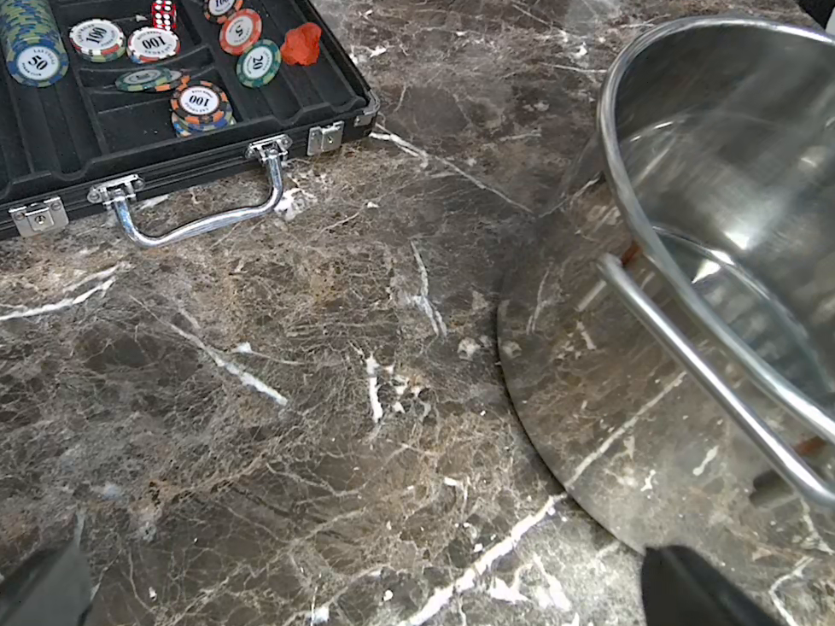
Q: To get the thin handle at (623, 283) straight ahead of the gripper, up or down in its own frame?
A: Down.
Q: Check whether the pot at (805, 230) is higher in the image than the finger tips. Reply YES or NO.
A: YES.
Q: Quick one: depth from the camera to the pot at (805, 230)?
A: 39.3 cm.
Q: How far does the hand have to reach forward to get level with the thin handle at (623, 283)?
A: 12.8 cm.
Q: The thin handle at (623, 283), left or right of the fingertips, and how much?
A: 10.1 cm right.
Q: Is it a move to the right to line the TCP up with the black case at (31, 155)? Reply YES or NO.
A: NO.
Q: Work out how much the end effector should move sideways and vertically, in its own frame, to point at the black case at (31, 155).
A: 21.6 cm left and 3.3 cm down.
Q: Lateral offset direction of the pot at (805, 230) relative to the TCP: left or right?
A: Right.
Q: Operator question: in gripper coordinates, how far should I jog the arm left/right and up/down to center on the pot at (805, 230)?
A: 30.5 cm right and 8.1 cm down.
